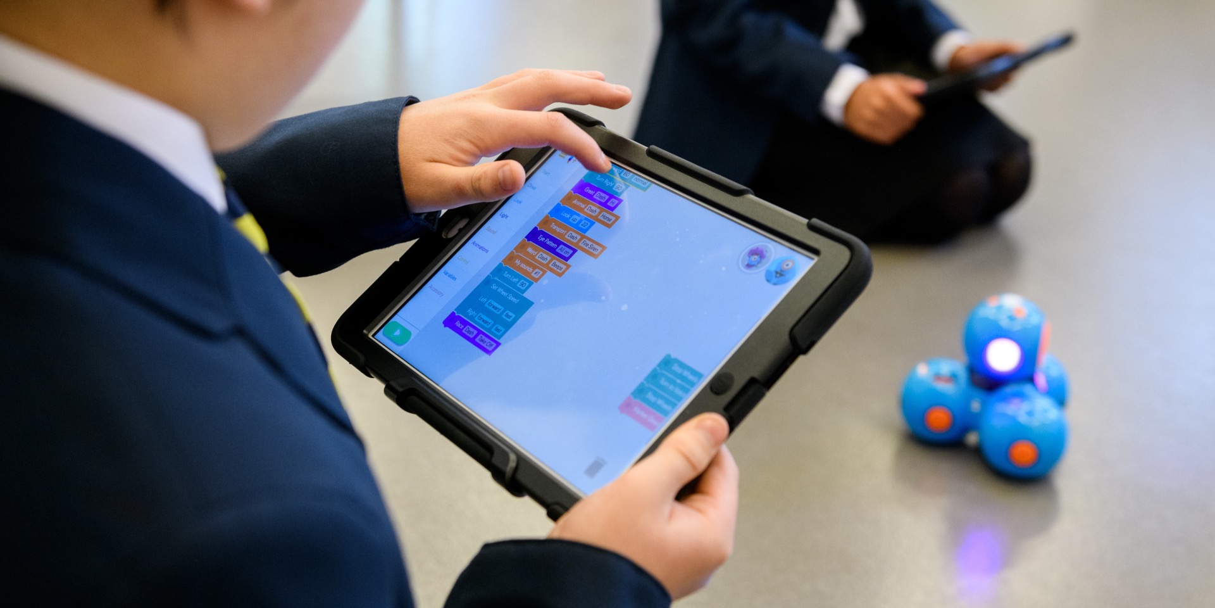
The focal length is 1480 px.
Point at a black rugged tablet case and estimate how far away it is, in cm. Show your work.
Pixel: (718, 393)
Endpoints: (347, 360), (867, 258)
Apparent size = √((867 - 347)² + (360 - 258)²) = 530 px
True size ≈ 27.9 cm
Distance = focal length × true size / apparent size = 1480 × 27.9 / 530 = 77.9 cm
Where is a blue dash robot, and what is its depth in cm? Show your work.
Pixel: (995, 391)
Endpoints: (993, 296), (1002, 473)
Apparent size = √((1002 - 993)² + (473 - 296)²) = 177 px
True size ≈ 15.8 cm
Distance = focal length × true size / apparent size = 1480 × 15.8 / 177 = 132.1 cm
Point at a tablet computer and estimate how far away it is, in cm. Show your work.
Pixel: (599, 314)
Endpoints: (355, 365), (866, 248)
Apparent size = √((866 - 355)² + (365 - 248)²) = 524 px
True size ≈ 28.3 cm
Distance = focal length × true size / apparent size = 1480 × 28.3 / 524 = 79.9 cm
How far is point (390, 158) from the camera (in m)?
0.832
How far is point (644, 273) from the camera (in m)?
0.809
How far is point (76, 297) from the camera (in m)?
0.580
